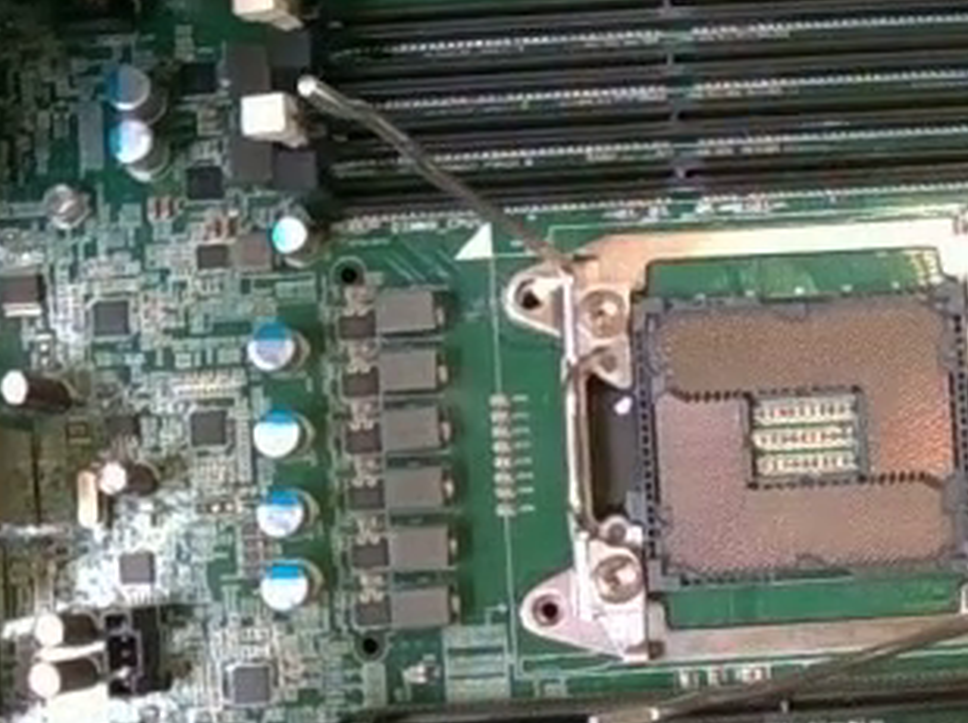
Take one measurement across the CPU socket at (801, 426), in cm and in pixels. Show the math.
Physical span ≈ 7.6 cm
Endpoints: (789, 227), (816, 649)
Span in pixels = √((816 − 789)² + (649 − 227)²) = 423 px
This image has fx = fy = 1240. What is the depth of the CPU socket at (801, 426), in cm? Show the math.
Distance = focal length × physical span ÷ span in pixels = 1240 × 7.6 ÷ 423 = 22.3 cm
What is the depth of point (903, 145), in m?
0.221
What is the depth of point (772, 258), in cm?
22.2
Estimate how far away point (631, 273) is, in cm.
22.1
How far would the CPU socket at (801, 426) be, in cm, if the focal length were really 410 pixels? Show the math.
Distance = focal length × physical span ÷ span in pixels = 410 × 7.6 ÷ 423 = 7.4 cm
